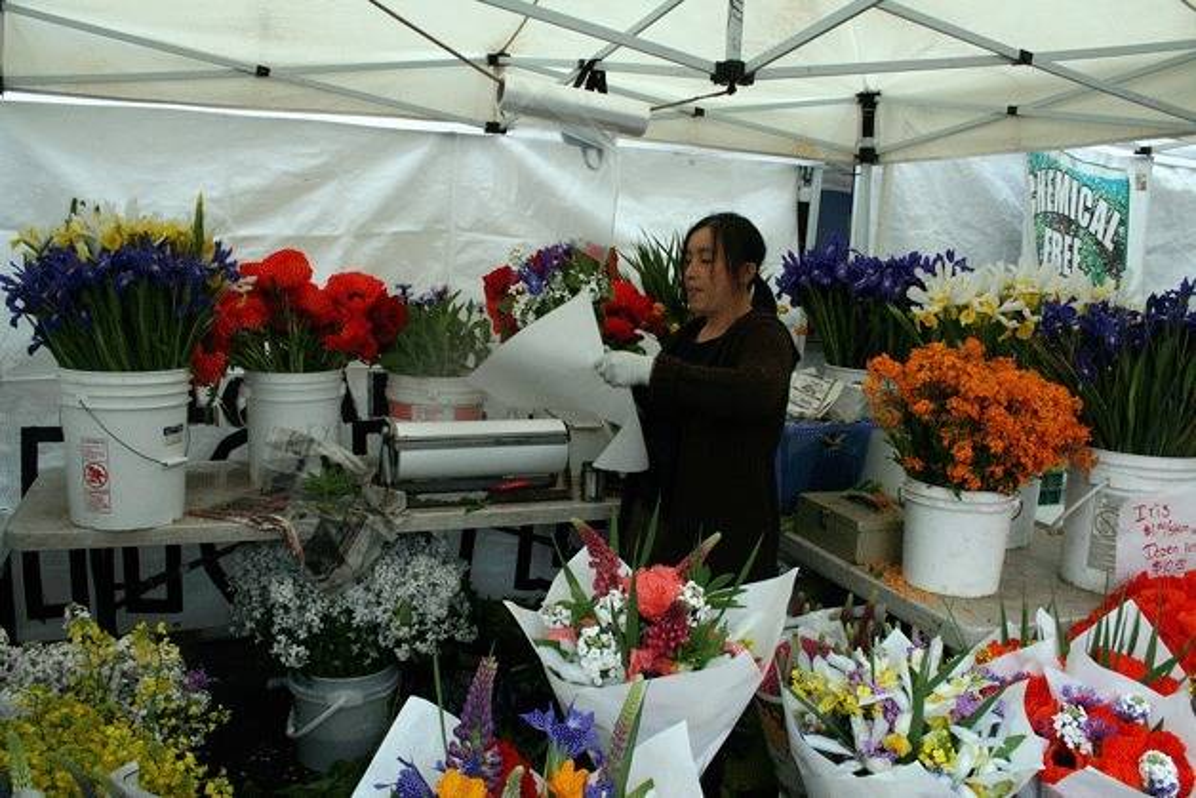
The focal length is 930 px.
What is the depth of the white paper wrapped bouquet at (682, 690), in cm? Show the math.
Edge pixels: (506, 605), (788, 605)
Physical size ≈ 29.1 cm
Apparent size = 788 - 506 = 282 px
Distance from the camera = focal length × physical size / apparent size = 930 × 29.1 / 282 = 96.0 cm
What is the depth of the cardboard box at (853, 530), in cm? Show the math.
Edge pixels: (794, 512), (900, 542)
Physical size ≈ 23.1 cm
Apparent size = √((900 - 794)² + (542 - 512)²) = 110 px
Distance from the camera = focal length × physical size / apparent size = 930 × 23.1 / 110 = 195.3 cm
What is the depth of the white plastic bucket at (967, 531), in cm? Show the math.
Edge pixels: (963, 491), (963, 598)
Physical size ≈ 19.9 cm
Apparent size = 598 - 491 = 107 px
Distance from the camera = focal length × physical size / apparent size = 930 × 19.9 / 107 = 173.0 cm
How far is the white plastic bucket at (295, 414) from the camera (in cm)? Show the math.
Edge pixels: (259, 372), (259, 485)
Physical size ≈ 26.0 cm
Apparent size = 485 - 372 = 113 px
Distance from the camera = focal length × physical size / apparent size = 930 × 26.0 / 113 = 214.0 cm
